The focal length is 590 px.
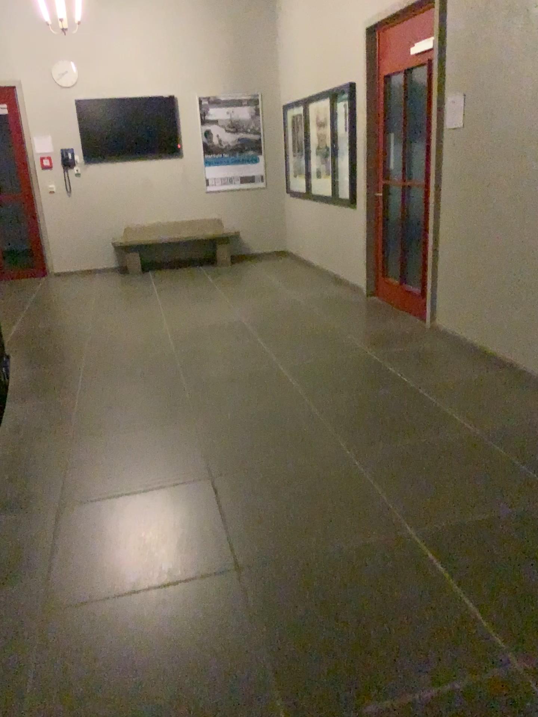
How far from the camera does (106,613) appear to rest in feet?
6.51

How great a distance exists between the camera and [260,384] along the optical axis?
385 cm

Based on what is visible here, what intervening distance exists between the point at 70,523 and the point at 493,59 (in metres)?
3.49

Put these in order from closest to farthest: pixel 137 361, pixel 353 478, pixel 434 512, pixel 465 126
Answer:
pixel 434 512, pixel 353 478, pixel 465 126, pixel 137 361

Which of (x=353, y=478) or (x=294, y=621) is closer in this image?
(x=294, y=621)

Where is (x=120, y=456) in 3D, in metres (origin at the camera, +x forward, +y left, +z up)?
(3.04, 0.75, -0.54)

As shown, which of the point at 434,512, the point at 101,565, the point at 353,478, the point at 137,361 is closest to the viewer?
the point at 101,565

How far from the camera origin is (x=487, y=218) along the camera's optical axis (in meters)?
3.86

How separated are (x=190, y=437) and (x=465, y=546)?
1544 millimetres

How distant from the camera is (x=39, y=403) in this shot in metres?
3.77

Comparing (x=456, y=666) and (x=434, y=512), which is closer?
(x=456, y=666)

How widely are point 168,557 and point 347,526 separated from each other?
71 cm

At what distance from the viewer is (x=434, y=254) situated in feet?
15.0

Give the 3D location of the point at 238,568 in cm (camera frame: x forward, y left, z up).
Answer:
(216, 11, -79)

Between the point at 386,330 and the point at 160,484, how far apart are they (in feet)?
8.33

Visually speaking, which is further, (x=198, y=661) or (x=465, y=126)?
(x=465, y=126)

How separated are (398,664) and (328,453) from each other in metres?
1.28

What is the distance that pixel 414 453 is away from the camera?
287cm

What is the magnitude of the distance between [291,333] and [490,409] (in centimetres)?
190

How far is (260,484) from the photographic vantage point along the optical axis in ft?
8.83

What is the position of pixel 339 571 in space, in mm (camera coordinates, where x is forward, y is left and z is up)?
(2107, -252, -782)

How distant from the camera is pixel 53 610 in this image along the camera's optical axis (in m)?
2.01

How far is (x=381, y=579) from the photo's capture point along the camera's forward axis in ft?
6.74
